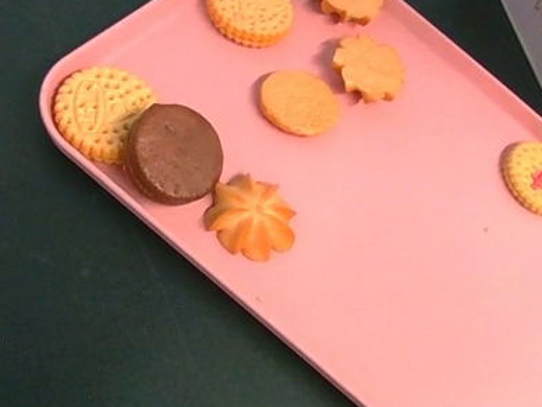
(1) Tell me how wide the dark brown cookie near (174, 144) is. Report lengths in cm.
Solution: 4.3 cm
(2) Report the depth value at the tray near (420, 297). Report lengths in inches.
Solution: 11.9 in
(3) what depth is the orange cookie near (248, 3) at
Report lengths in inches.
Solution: 12.9 in
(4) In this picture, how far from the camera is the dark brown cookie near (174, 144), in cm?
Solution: 26.3 cm
